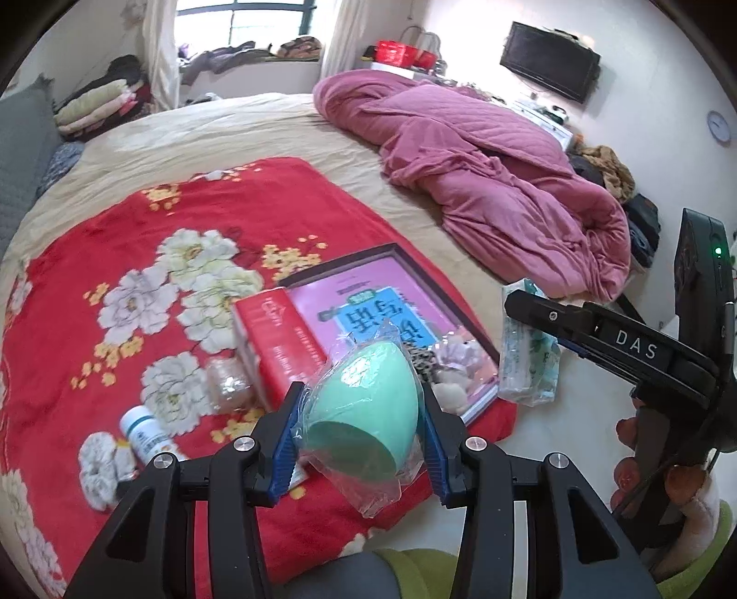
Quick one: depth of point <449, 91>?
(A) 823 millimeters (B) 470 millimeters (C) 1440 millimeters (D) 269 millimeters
A

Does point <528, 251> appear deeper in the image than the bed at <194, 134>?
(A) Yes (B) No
B

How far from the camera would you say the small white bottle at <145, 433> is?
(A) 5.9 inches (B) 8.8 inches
B

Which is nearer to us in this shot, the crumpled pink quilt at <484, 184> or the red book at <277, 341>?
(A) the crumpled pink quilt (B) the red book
B

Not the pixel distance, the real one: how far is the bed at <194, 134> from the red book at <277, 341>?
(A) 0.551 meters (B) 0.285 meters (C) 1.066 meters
C

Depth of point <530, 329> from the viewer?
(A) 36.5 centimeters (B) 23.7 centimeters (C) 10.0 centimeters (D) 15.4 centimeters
D

